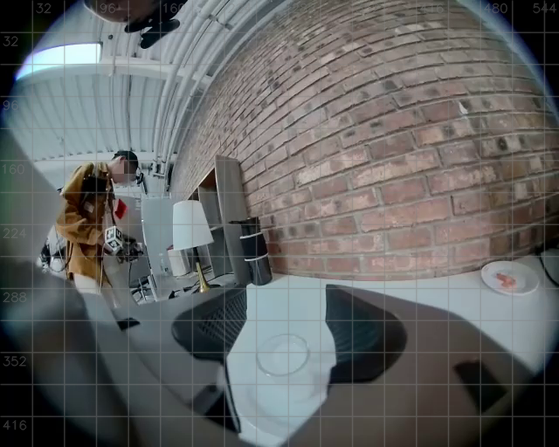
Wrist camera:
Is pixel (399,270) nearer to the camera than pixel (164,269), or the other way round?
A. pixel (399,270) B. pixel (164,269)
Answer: A
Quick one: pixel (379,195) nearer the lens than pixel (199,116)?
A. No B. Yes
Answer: B
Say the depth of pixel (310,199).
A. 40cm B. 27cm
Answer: A
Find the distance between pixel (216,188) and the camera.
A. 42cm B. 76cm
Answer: B
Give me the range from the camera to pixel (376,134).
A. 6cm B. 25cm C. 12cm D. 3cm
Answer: B
